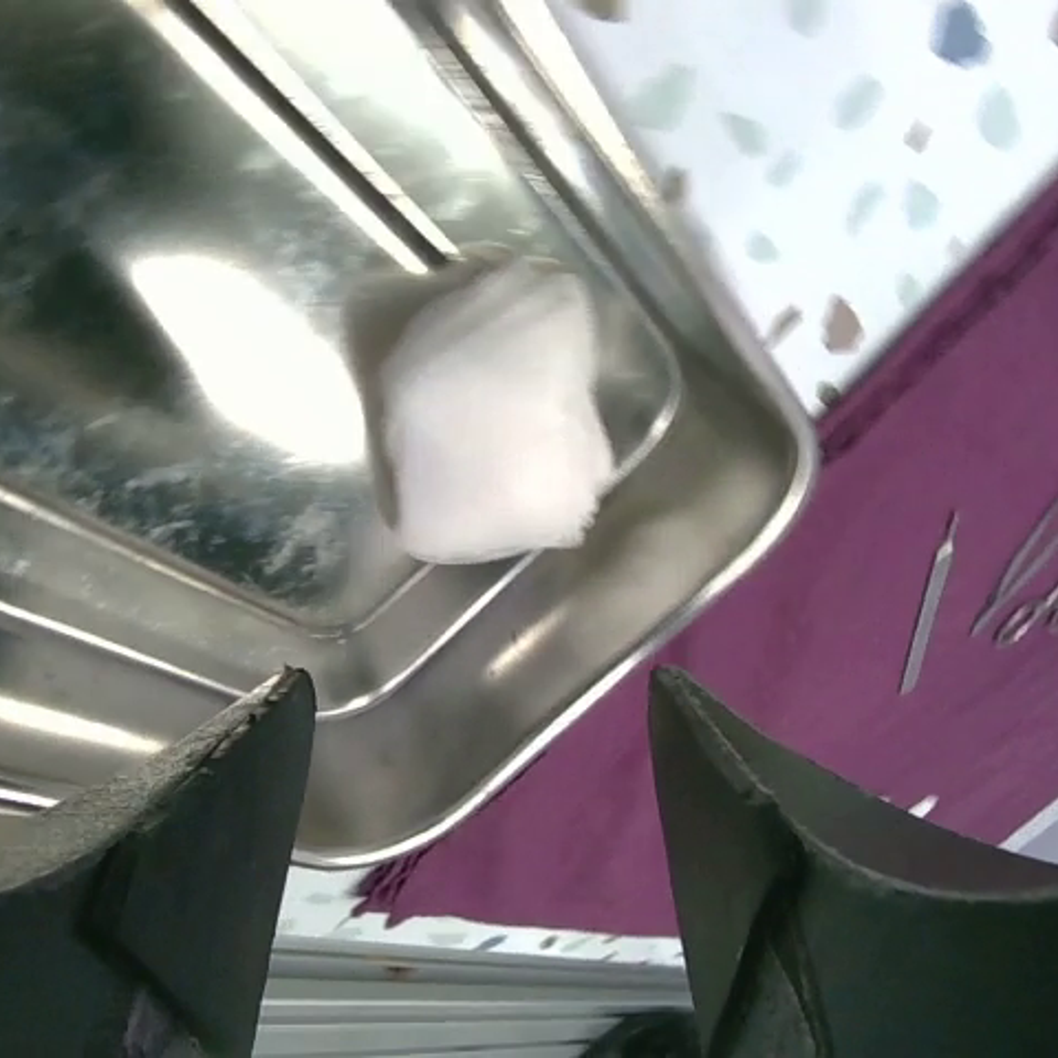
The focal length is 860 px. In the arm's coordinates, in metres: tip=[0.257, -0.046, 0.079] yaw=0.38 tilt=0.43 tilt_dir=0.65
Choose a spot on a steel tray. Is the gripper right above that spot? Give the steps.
Steel tray: pixel (34, 265)
Spot straight below the gripper: (386, 491)
Error right in the image ≈ -0.051 m
Error up in the image ≈ 0.055 m
Image right, in the arm's axes = (cos(yaw), sin(yaw)) = (cos(0.38), sin(0.38)) = (0.929, 0.371)
Image up, in the arm's axes = (-sin(yaw), cos(yaw)) = (-0.371, 0.929)
Move = error right * image right + error up * image up = -0.051 * (0.929, 0.371) + 0.055 * (-0.371, 0.929) = (-0.068, 0.032) m
New position = tip + move = (0.257, -0.046) + (-0.068, 0.032) = (0.189, -0.014) m
Length of the move = sqrt((-0.068)^2 + 0.032^2) = 0.075 m
Lined up (within 0.02 m)? 0.075 >= 0.02, so no
